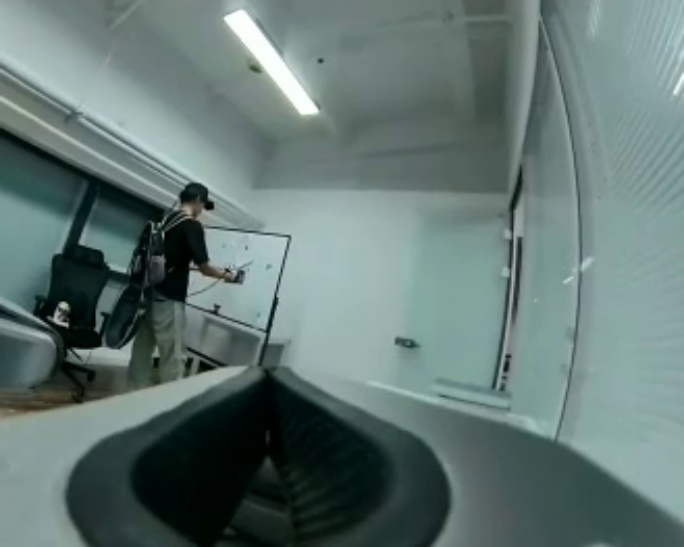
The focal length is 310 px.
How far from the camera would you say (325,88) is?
3121 millimetres

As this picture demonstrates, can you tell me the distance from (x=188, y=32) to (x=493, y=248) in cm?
367.4

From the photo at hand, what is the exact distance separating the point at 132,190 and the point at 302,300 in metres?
2.236

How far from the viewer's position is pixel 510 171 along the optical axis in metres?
2.814

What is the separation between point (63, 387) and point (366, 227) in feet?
10.594

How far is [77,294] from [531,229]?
11.252 feet

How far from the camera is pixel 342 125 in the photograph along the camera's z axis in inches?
144.20

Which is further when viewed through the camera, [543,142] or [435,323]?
[435,323]

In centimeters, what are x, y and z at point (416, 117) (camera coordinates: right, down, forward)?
(94.9, -180.0, 347.3)

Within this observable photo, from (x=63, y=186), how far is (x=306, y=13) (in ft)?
9.418

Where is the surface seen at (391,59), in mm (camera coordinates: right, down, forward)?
(562, -2001, 2613)

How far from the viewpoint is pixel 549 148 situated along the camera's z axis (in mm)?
1290

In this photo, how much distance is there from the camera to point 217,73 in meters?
2.924

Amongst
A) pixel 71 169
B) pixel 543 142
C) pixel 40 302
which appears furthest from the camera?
pixel 71 169

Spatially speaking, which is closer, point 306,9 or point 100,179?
point 306,9

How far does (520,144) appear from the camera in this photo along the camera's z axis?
204.6 centimetres

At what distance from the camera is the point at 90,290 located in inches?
89.09

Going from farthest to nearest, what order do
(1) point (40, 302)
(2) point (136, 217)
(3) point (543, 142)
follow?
(2) point (136, 217)
(1) point (40, 302)
(3) point (543, 142)

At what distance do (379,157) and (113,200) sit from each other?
311.8 cm

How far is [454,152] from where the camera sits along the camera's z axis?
3.265 m

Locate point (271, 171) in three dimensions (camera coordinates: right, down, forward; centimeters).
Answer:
(-97.4, -143.3, 419.6)

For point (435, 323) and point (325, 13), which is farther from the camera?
point (435, 323)

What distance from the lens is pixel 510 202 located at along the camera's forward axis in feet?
9.321
